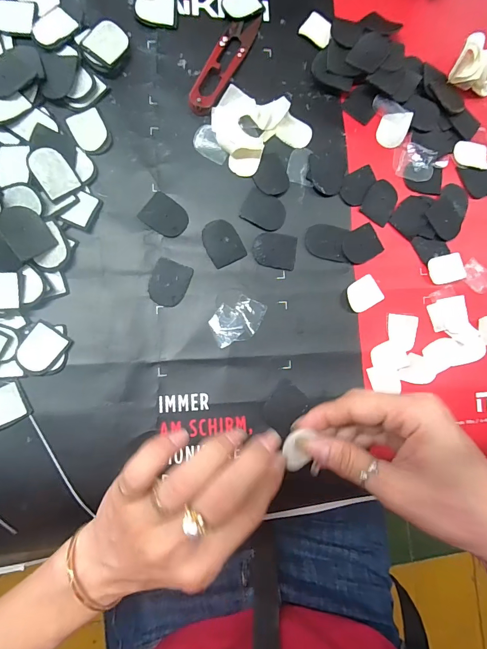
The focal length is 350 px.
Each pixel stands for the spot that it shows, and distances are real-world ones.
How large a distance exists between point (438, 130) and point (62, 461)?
0.40 metres

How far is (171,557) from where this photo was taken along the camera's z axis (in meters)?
0.17

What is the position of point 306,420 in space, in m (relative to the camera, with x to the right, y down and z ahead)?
(0.041, 0.063, 0.231)

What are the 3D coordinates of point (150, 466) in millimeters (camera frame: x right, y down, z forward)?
(-45, 69, 172)

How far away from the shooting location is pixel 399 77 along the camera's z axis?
291mm

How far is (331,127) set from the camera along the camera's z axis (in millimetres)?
296

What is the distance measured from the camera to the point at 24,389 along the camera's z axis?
248mm

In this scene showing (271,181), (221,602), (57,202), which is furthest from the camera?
(221,602)

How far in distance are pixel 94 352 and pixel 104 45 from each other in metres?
0.23

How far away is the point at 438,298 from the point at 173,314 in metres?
0.22

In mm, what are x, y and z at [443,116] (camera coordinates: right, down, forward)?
(171, -178, 302)

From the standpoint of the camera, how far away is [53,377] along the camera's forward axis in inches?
9.90

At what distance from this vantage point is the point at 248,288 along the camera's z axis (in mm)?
275

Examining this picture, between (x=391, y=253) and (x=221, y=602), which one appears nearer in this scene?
(x=391, y=253)

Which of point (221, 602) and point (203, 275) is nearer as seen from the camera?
point (203, 275)

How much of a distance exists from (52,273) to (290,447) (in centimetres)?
20.7

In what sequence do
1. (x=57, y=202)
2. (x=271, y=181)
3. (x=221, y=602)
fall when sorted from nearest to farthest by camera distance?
(x=57, y=202)
(x=271, y=181)
(x=221, y=602)

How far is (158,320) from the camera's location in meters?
0.27

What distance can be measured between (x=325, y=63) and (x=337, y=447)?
304 mm

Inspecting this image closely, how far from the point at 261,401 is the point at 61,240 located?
0.614ft

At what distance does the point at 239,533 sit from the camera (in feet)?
0.61

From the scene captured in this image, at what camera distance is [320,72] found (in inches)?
11.65

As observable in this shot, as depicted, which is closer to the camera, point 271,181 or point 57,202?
point 57,202
